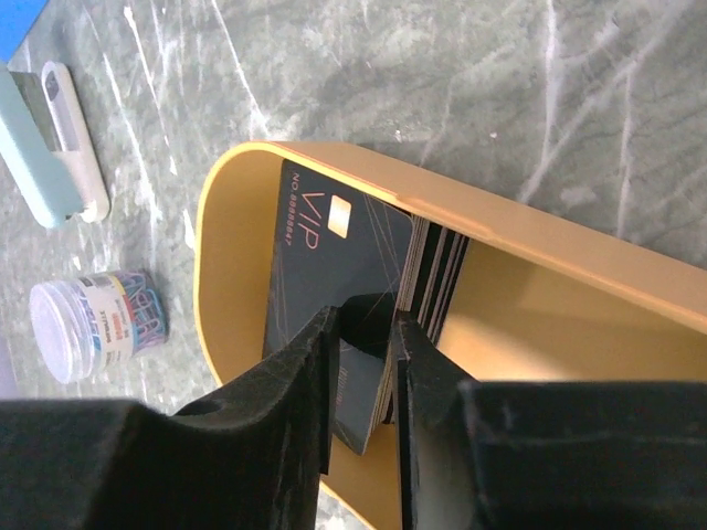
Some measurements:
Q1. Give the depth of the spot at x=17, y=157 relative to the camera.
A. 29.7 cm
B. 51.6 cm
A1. A. 29.7 cm

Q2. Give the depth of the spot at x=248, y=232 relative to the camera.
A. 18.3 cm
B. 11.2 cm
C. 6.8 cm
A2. A. 18.3 cm

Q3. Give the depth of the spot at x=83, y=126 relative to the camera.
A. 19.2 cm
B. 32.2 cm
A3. B. 32.2 cm

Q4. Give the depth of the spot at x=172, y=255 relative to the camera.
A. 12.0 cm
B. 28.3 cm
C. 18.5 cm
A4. B. 28.3 cm

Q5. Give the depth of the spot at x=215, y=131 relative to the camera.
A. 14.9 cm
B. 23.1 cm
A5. B. 23.1 cm

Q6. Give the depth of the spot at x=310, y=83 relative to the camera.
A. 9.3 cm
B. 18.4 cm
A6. B. 18.4 cm

